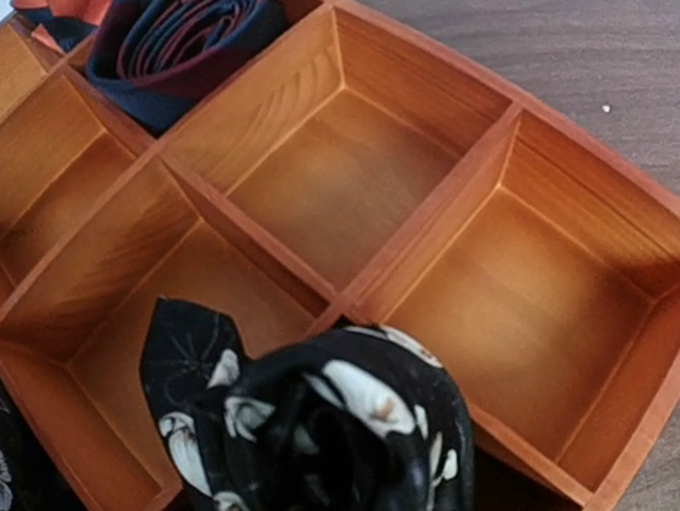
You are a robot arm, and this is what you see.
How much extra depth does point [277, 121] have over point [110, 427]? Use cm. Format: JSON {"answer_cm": 3.1}
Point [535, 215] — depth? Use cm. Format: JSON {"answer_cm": 17.6}
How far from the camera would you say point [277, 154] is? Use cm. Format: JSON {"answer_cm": 19.9}
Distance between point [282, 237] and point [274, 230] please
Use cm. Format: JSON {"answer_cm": 0.5}
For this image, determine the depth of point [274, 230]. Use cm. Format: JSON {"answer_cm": 18.5}
